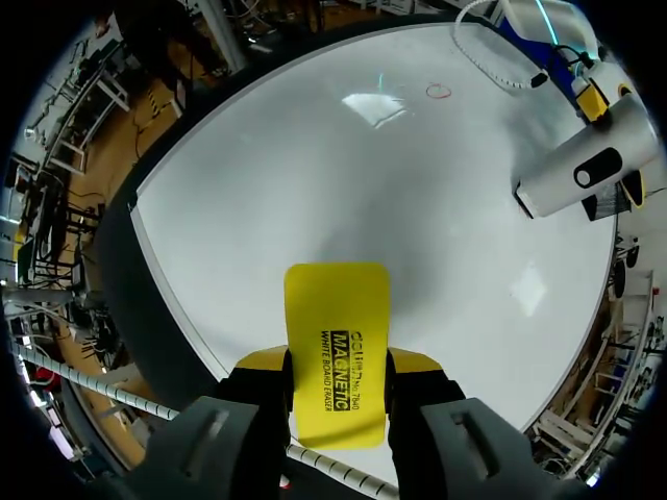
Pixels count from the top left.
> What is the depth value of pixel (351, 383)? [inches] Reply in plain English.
Depth: 3.4 inches.
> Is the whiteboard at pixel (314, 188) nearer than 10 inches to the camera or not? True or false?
True
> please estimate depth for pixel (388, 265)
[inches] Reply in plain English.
Maybe 6.7 inches.
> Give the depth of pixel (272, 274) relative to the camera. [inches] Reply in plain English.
Its depth is about 6.7 inches.
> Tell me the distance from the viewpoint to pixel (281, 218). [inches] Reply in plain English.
Pixel (281, 218) sits about 6.9 inches away.
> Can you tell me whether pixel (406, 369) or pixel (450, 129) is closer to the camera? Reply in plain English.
Closer: pixel (406, 369)
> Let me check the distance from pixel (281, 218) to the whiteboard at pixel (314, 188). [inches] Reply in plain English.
Just about 1.5 inches.
